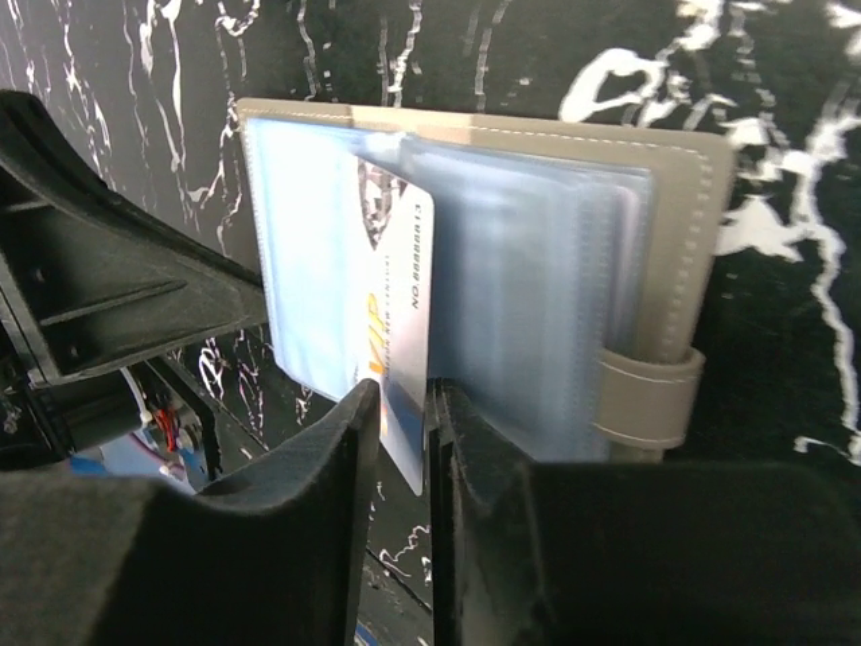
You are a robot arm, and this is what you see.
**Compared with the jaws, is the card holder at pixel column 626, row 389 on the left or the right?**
right

